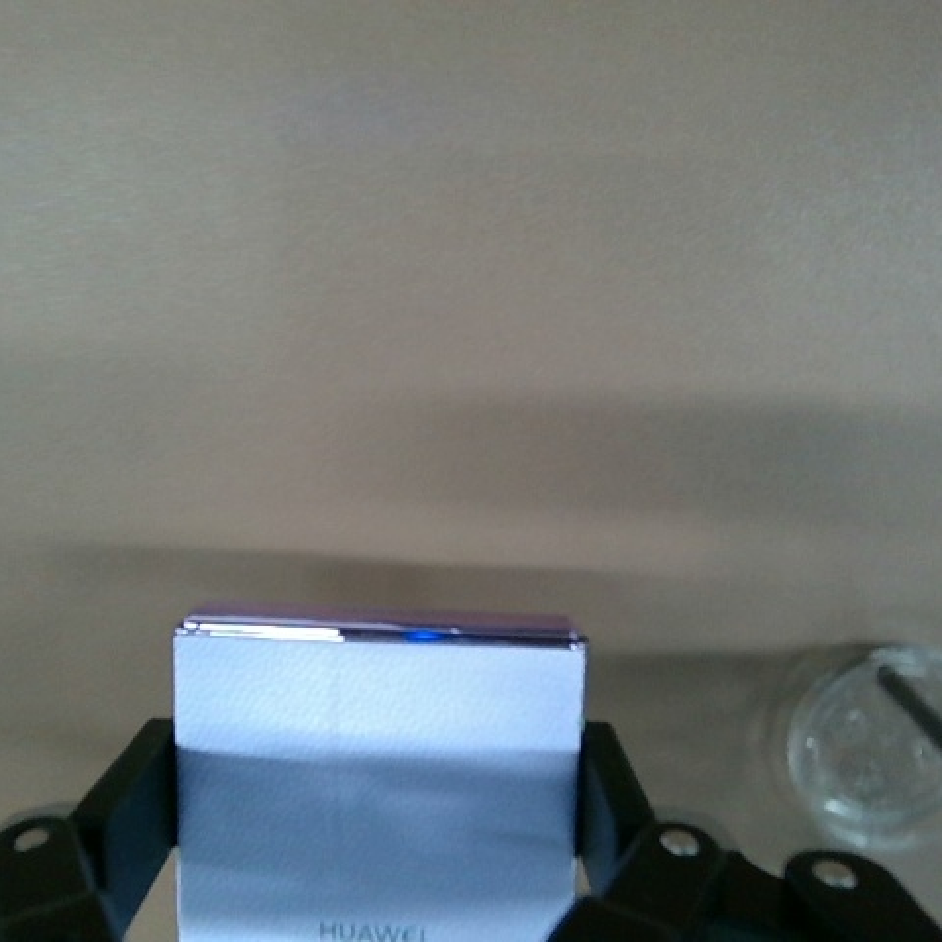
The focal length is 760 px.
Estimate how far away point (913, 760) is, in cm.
22.3
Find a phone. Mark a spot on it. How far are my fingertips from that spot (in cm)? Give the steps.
Where the fingertips would meet: at (386, 750), depth ≈ 16.4 cm
Phone: at (377, 760), depth ≈ 13.3 cm
Ahead = object depth − fingertip depth = 13.3 − 16.4 = -3.1 cm
Right of the fingertips ≈ 0.0 cm
Down from the fingertips ≈ -0.9 cm
Total distance = √(ahead² + right² + down²) = √((-3.1)² + 0.0² + (-0.9)²) = 3.2 cm
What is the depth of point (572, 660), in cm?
13.2
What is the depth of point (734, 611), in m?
0.212
